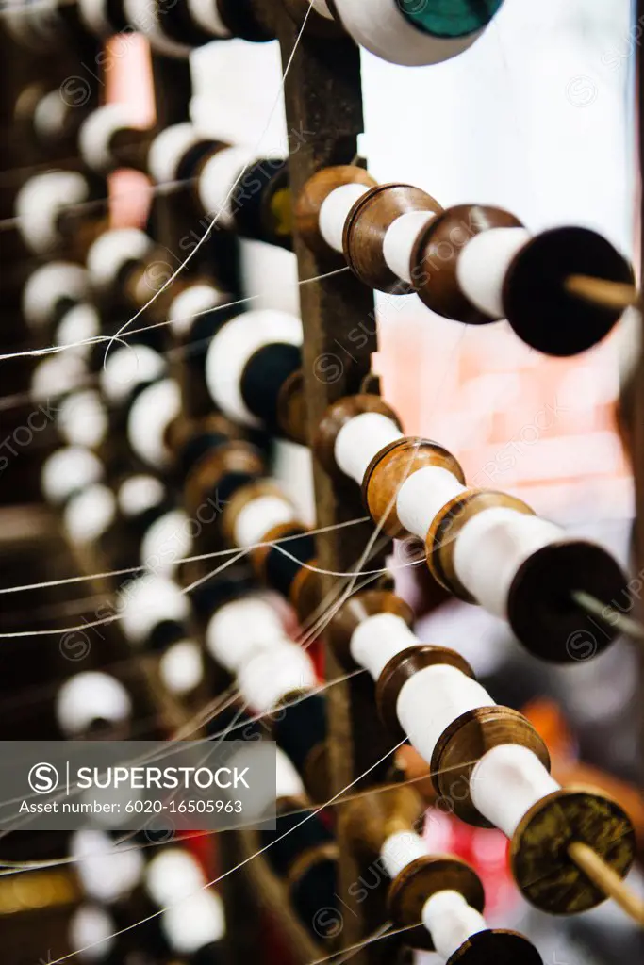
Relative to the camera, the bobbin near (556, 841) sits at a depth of 55.4 centimeters.
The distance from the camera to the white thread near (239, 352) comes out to 80.2 centimeters.
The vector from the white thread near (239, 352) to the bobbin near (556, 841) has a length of 34.3 centimeters.
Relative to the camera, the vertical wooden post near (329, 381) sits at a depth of 70.7 centimeters.
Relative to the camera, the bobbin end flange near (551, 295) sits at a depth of 52.6 centimeters.
